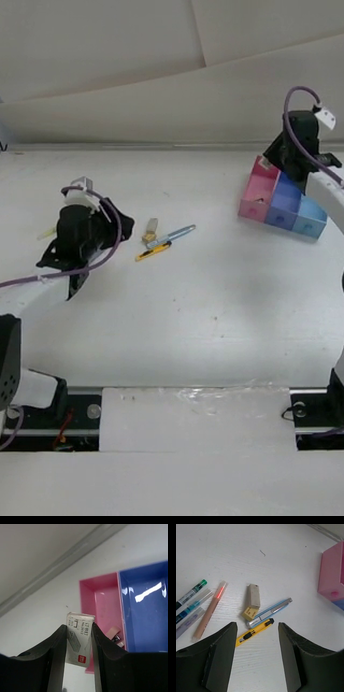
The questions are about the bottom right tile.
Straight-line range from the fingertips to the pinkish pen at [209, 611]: five inches.
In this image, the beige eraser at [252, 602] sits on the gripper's left.
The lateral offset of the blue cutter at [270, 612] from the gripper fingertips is one inch right.
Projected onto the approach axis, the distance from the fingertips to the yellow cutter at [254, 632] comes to two inches.
